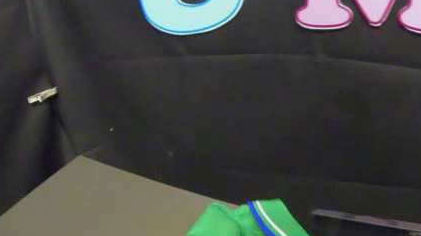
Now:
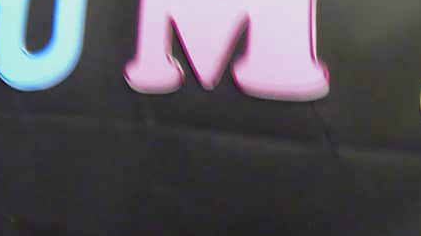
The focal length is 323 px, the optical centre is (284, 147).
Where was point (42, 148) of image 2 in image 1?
[207, 86]
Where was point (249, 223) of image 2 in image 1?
[412, 140]
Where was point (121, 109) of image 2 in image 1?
[289, 47]
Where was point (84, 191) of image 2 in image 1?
[257, 120]
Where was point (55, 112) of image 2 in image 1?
[219, 53]
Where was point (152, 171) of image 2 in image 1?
[329, 99]
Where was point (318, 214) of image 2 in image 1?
out of view
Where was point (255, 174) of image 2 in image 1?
[420, 100]
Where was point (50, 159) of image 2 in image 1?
[217, 95]
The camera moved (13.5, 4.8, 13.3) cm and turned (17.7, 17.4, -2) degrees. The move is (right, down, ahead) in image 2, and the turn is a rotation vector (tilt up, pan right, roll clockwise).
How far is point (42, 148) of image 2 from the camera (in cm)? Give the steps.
In image 1: (207, 86)
Lens distortion: too large to triangulate
Depth by eye ≈ 60.9 cm
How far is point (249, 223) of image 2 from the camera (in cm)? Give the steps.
In image 1: (412, 140)
Lens distortion: too large to triangulate
Depth by eye ≈ 59.3 cm
